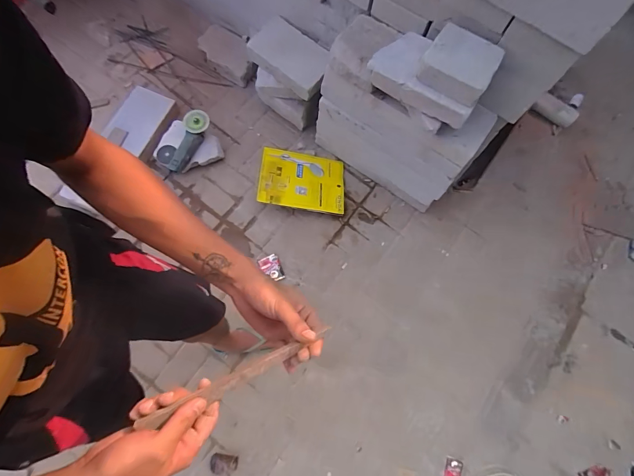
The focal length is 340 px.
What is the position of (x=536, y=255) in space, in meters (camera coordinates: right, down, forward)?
(0.889, 0.072, 1.376)

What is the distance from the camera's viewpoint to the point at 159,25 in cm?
155.6

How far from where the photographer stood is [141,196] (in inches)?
15.56

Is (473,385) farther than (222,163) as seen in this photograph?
No

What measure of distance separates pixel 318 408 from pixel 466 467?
541 mm

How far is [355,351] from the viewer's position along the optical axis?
1284 mm

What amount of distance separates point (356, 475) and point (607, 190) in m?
1.51

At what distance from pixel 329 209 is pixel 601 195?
3.740 ft

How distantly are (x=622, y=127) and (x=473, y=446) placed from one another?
4.838 ft

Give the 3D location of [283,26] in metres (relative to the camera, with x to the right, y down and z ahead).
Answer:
(-0.132, -0.829, 1.328)

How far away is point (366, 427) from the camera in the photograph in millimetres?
1203

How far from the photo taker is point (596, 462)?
3.890 ft

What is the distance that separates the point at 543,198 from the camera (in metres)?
1.43

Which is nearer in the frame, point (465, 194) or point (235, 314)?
point (235, 314)

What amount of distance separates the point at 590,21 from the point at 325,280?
1.06 m

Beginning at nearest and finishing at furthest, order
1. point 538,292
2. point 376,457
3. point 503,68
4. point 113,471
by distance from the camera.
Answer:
point 113,471 < point 503,68 < point 376,457 < point 538,292

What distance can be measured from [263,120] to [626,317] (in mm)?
1687

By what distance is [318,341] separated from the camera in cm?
38.8

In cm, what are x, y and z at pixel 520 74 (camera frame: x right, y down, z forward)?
(55.9, -45.0, 93.4)

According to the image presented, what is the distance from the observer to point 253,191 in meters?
1.44

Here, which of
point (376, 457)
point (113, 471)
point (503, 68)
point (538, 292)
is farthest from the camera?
point (538, 292)

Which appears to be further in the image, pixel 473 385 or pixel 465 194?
pixel 465 194

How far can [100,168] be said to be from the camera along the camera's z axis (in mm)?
379
